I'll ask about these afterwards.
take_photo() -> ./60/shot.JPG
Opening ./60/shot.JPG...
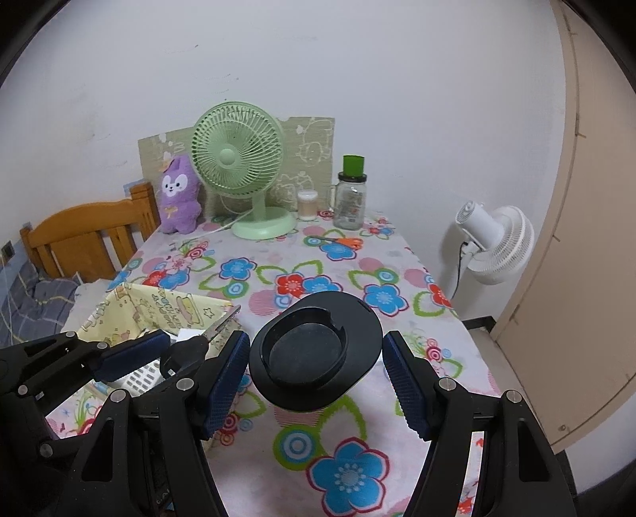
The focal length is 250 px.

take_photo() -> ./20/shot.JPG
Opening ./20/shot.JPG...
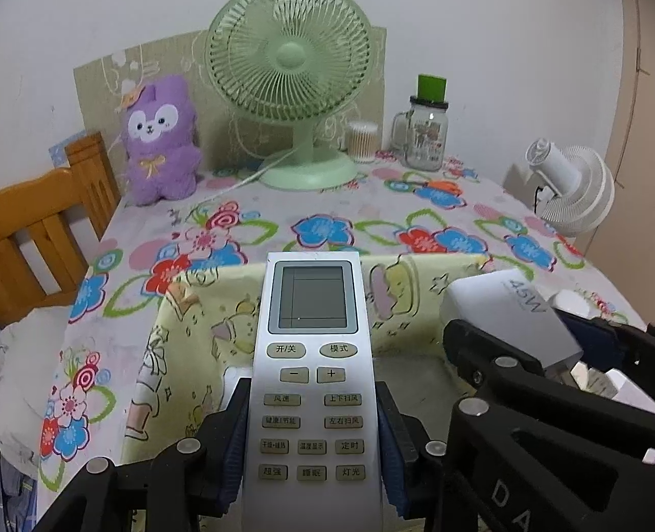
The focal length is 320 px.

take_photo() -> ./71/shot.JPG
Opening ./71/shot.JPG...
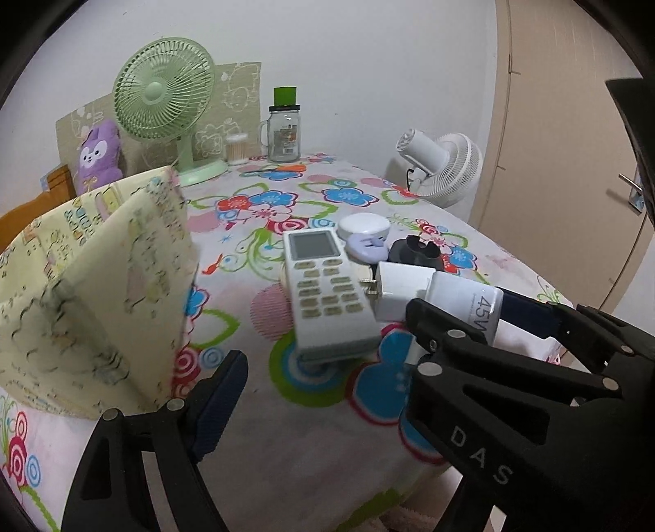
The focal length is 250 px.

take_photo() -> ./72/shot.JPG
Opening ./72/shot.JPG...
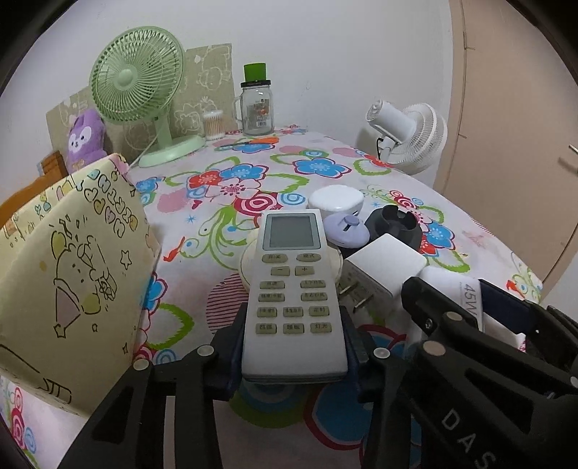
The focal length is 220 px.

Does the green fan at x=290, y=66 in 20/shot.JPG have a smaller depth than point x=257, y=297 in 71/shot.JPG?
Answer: No
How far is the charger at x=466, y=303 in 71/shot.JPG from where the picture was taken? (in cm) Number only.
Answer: 12.4
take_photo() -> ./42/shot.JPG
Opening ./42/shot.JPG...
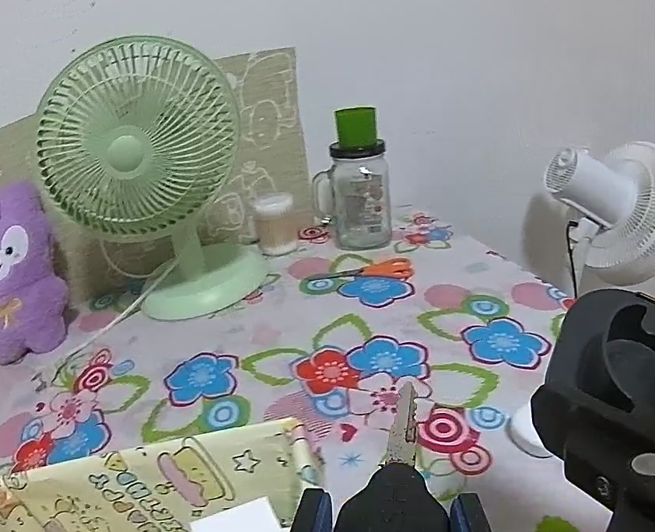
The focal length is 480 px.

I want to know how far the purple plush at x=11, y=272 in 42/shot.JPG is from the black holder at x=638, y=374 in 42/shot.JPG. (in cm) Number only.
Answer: 62.7
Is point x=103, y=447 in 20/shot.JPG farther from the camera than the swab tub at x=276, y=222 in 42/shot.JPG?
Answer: No
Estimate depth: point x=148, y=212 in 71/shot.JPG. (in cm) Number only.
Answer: 11.4
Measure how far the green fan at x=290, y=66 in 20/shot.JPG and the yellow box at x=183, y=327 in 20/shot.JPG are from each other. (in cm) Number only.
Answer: 32.7
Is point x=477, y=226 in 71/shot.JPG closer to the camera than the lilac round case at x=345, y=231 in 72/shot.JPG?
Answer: No
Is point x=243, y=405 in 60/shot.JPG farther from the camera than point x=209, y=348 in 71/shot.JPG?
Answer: Yes
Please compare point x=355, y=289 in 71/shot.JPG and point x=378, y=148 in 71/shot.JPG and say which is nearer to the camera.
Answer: point x=355, y=289 in 71/shot.JPG
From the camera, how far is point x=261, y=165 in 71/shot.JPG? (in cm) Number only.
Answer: 52.8
